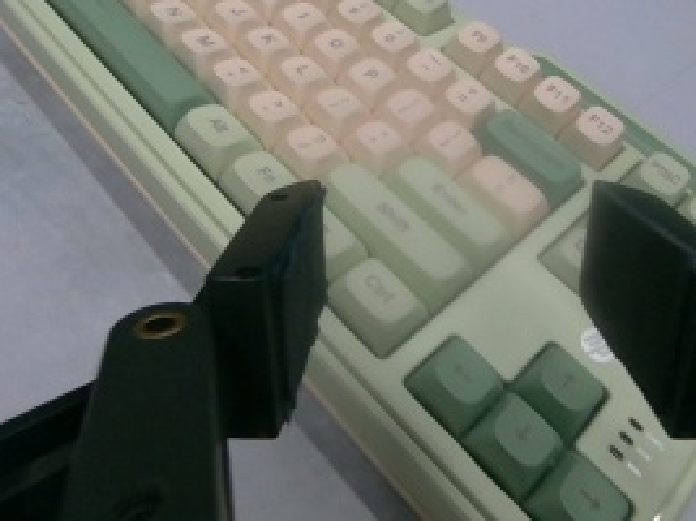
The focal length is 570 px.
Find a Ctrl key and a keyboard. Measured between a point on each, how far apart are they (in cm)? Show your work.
Ctrl key: pixel (376, 306), depth ≈ 14.2 cm
Keyboard: pixel (243, 42), depth ≈ 19.6 cm
Difference in the image plane ≈ 9.5 cm
Depth difference = 19.6 - 14.2 = 5.4 cm
Distance = √(difference in the image plane² + depth difference²) = √(9.5² + 5.4²) = 10.9 cm
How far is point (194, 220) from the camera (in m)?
0.16
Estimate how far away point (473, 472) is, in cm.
12.7
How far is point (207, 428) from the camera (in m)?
0.05
